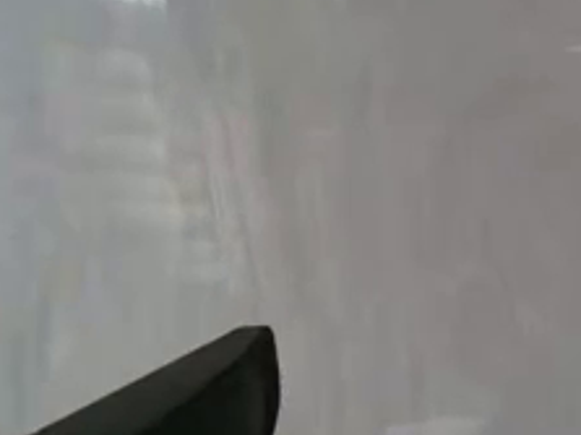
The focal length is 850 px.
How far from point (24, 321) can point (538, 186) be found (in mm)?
101

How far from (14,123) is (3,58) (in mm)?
14

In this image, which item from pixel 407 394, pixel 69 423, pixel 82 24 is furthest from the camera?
pixel 82 24

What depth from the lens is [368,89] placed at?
0.18 metres

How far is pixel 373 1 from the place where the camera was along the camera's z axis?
0.20 metres

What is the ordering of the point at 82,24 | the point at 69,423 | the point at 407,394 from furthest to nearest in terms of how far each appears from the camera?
the point at 82,24 > the point at 407,394 > the point at 69,423

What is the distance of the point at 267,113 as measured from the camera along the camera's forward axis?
16.7 centimetres

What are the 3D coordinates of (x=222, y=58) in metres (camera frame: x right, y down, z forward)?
(-0.012, -0.031, 0.172)

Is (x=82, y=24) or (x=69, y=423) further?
(x=82, y=24)

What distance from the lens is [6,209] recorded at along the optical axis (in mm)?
141

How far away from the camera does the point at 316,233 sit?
0.15 m

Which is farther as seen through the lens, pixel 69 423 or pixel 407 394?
pixel 407 394

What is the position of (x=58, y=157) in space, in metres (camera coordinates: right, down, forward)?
(-0.036, -0.010, 0.149)

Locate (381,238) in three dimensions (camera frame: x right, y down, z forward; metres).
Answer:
(0.017, 0.004, 0.156)

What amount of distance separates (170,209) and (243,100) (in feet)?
0.10

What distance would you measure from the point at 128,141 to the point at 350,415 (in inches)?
2.37

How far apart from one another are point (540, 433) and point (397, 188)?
54 millimetres

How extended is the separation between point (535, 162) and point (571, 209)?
13mm

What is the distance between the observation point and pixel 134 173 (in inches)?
5.94

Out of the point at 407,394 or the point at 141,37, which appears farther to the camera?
the point at 141,37

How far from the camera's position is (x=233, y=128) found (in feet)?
0.53

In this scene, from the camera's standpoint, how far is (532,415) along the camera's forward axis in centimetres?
14.2

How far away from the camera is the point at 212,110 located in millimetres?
164
